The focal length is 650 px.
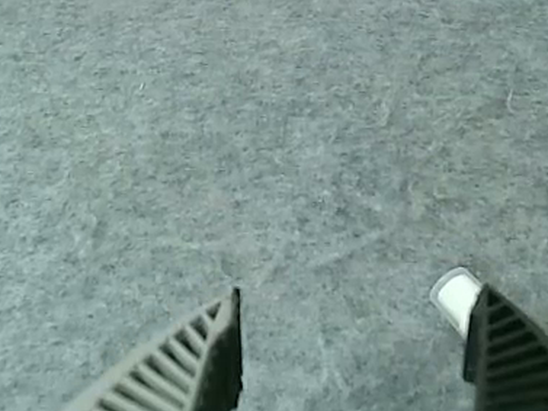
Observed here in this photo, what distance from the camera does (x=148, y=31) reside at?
1.033 ft

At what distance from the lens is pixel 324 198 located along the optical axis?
9.63 inches

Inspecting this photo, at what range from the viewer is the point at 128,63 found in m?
0.30

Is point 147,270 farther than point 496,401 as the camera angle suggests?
Yes

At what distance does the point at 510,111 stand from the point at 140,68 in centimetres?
16.3

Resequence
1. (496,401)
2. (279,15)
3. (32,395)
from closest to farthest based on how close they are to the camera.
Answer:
1. (496,401)
2. (32,395)
3. (279,15)

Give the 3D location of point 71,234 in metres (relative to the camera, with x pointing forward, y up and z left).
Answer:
(0.250, -0.011, 0.075)

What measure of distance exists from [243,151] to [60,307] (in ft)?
0.29

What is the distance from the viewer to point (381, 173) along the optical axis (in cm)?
24.8

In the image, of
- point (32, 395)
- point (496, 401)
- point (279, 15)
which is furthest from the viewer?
point (279, 15)

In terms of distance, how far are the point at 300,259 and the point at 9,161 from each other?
5.15 inches

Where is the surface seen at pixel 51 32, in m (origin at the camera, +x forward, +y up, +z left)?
(0.324, 0.084, 0.107)

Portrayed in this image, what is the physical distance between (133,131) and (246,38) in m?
0.07

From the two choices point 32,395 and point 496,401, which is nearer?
point 496,401

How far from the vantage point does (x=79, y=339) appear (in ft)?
0.73

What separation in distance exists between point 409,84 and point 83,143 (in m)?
0.14

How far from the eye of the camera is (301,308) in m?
0.22

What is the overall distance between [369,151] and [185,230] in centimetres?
7.7

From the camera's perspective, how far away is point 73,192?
10.29 inches

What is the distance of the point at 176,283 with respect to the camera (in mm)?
231

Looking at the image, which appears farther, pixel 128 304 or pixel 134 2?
pixel 134 2

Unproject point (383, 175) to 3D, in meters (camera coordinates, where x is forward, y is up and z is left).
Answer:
(0.247, 0.012, -0.042)

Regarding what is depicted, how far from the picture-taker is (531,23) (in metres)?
0.29
